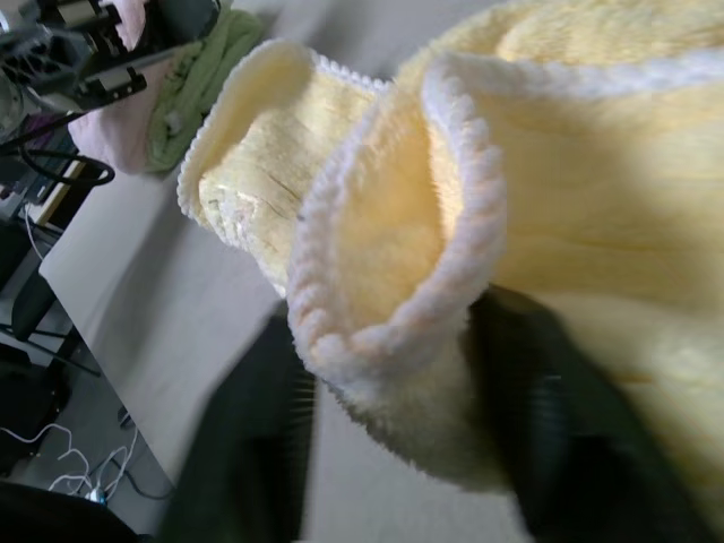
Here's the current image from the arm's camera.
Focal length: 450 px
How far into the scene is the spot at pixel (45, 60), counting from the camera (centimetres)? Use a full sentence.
The spot at pixel (45, 60) lies at roughly 23.1 cm from the camera.
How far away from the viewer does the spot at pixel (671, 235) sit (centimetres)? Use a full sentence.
Relative to the camera, the spot at pixel (671, 235) sits at a depth of 8.3 cm.
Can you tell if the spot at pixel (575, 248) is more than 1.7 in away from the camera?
Yep
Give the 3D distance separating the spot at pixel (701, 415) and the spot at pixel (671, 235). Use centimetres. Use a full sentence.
The distance of the spot at pixel (701, 415) from the spot at pixel (671, 235) is about 3.3 cm.
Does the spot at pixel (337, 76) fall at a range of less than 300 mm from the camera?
Yep
